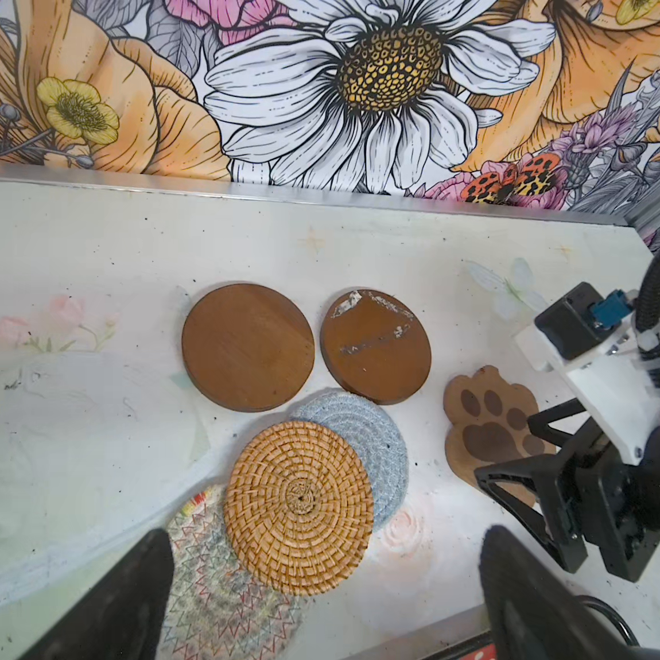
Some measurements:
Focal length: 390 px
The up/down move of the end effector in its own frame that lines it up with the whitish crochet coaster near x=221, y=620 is 17 centimetres down.
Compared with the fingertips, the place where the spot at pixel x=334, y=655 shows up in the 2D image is lower.
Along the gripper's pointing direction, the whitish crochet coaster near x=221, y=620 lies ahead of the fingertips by 8 centimetres.
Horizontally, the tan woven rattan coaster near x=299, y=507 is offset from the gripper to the left.
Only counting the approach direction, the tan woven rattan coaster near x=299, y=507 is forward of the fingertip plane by 13 centimetres.
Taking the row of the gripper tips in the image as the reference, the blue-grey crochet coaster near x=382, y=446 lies above it.
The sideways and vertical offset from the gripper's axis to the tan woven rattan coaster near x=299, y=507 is 2 centimetres to the left and 14 centimetres down.
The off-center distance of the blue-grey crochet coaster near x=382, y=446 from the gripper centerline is 5 centimetres to the right.
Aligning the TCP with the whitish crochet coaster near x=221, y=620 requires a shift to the left.
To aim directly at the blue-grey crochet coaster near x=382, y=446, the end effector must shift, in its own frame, down.
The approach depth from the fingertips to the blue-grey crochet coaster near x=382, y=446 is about 18 centimetres.
